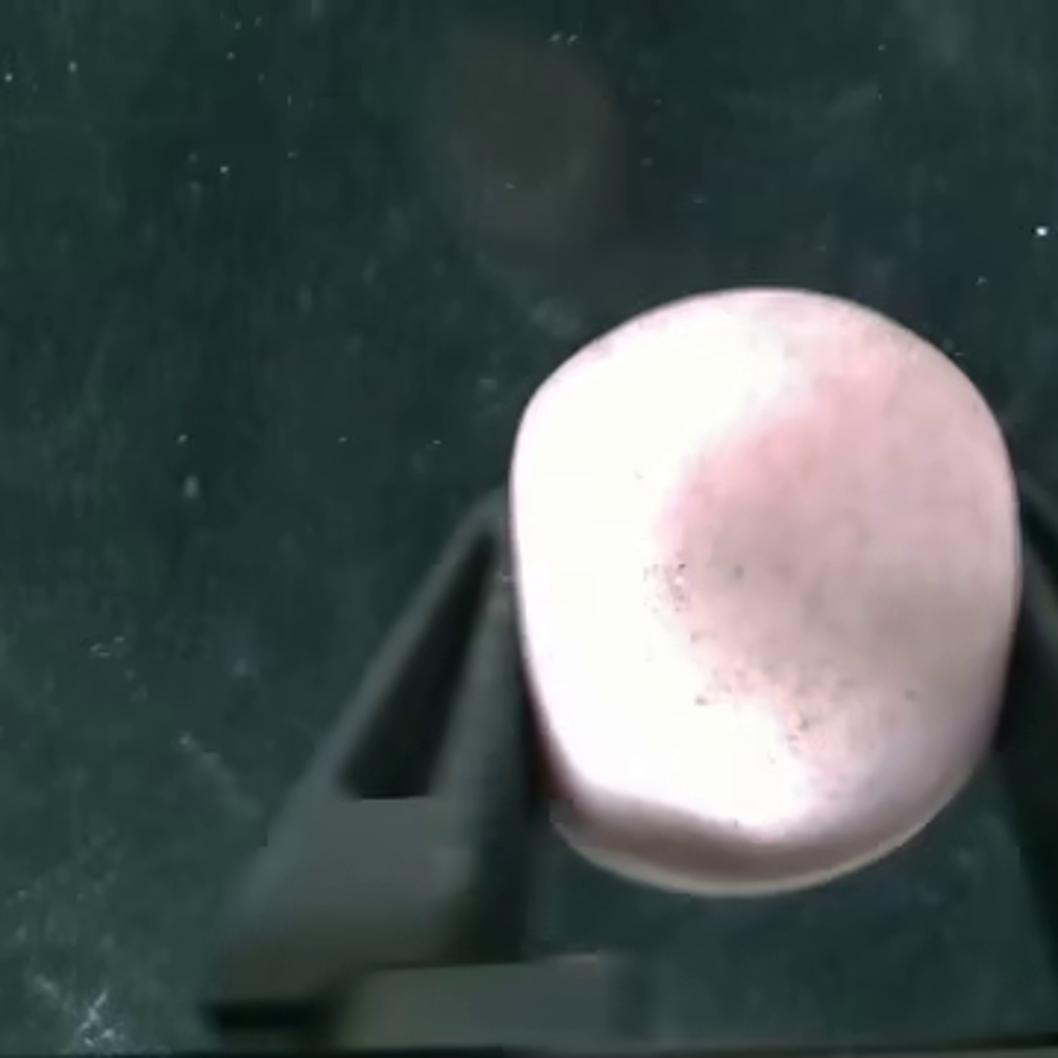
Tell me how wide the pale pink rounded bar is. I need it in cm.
4.6
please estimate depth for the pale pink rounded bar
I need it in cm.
8.1
